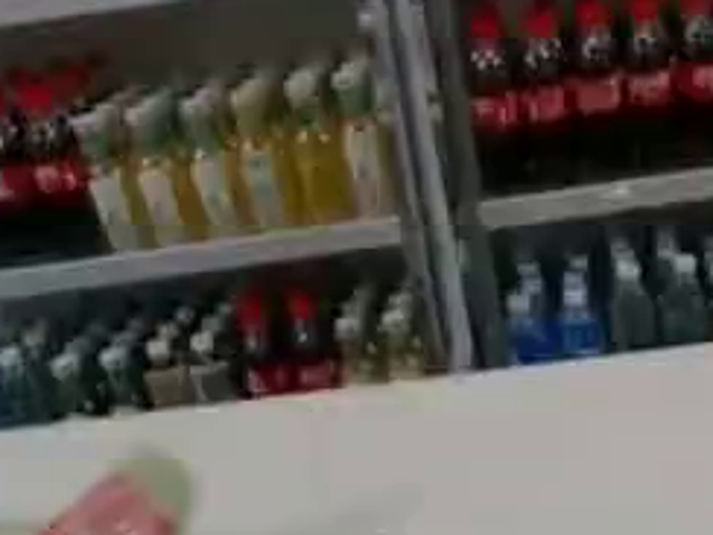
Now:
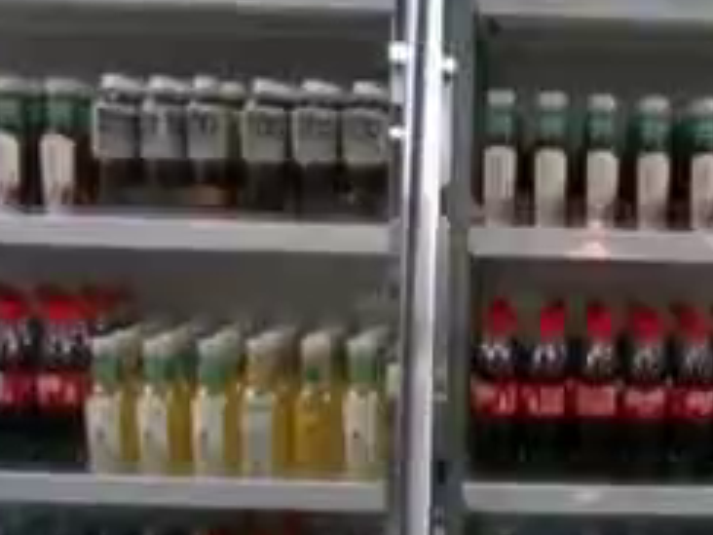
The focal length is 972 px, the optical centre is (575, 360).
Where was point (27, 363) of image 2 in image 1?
[17, 157]
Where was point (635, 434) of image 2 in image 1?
[643, 123]
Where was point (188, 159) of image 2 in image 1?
out of view
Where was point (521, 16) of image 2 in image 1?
out of view
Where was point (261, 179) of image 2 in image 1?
out of view
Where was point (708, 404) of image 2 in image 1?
out of view
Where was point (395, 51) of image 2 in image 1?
out of view
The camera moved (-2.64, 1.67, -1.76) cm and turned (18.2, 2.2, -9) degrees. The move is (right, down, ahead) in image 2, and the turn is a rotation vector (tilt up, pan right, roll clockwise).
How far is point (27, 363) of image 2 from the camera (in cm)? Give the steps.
Same point in image 1: (17, 157)
Lens distortion: too large to triangulate
Depth ≈ 135.8 cm
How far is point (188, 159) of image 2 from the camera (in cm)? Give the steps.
Same point in image 1: out of view, so can't triangulate
Depth ≈ 137.9 cm
